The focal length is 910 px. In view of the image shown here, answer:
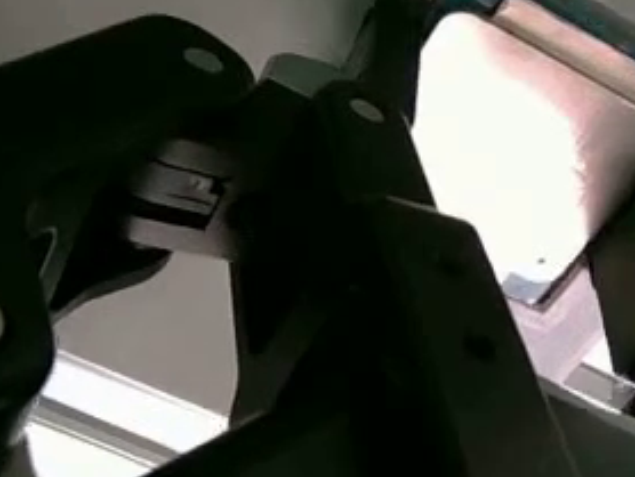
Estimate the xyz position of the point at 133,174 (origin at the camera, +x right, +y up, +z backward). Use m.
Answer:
(-0.020, 0.007, -0.102)

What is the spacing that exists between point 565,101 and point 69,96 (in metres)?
0.075

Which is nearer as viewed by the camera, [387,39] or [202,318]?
[387,39]

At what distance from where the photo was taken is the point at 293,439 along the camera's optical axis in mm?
74

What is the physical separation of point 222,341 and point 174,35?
0.105 metres

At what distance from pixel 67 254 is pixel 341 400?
3.5 centimetres

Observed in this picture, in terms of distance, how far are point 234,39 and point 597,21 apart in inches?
2.46

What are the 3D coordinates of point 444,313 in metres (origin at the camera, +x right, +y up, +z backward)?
(0.011, -0.007, -0.080)

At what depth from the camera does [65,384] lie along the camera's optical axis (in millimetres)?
230

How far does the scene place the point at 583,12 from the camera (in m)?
0.134

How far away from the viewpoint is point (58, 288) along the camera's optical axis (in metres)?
0.102

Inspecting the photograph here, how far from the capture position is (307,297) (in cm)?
9.8

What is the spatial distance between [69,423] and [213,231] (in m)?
0.148

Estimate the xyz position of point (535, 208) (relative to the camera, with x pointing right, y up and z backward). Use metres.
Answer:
(0.036, 0.005, -0.147)

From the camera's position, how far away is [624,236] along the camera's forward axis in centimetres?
14.3

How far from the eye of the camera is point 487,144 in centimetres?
14.1

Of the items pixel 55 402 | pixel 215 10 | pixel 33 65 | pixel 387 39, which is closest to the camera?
pixel 33 65

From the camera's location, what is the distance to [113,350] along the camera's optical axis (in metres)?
0.210

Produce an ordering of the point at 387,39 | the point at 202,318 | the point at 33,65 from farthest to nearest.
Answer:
the point at 202,318 → the point at 387,39 → the point at 33,65

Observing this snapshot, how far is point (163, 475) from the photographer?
0.069m

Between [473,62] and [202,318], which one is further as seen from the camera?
[202,318]

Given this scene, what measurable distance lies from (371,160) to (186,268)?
0.323 ft

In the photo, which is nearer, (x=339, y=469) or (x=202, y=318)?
(x=339, y=469)
